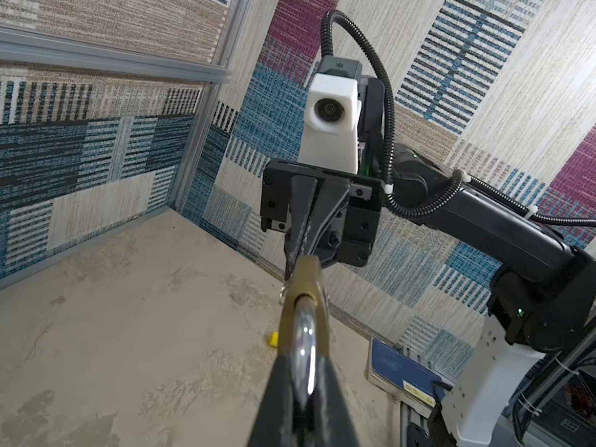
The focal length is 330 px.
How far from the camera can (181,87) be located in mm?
740

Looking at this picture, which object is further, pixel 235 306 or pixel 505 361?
pixel 235 306

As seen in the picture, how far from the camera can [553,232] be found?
382 millimetres

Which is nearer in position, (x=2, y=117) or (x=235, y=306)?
(x=2, y=117)

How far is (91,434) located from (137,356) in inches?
4.60

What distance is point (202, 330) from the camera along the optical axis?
25.82 inches

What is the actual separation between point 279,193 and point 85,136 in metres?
0.50

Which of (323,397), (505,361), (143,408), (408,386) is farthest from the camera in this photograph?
(408,386)

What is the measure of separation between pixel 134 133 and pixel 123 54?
228mm

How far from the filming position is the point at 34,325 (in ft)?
1.74

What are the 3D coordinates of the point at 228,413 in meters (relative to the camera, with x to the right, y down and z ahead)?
(-0.109, 0.278, 0.557)

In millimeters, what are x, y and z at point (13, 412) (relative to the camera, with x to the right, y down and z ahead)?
(-350, 216, 441)

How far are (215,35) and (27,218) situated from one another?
51.1 centimetres

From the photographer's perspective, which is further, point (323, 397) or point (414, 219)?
point (414, 219)

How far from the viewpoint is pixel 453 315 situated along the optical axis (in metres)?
0.82

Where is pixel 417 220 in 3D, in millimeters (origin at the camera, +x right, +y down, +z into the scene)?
(126, -5, 343)

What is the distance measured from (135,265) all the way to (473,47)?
2.653 feet

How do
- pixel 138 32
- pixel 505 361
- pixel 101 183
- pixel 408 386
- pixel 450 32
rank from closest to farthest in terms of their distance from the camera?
1. pixel 505 361
2. pixel 138 32
3. pixel 450 32
4. pixel 101 183
5. pixel 408 386

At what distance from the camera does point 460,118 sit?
2.192 ft

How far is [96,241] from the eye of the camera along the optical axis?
0.71 meters

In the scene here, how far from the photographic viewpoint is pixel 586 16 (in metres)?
0.55

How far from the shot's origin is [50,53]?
1.314 feet

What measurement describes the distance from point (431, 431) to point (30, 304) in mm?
666
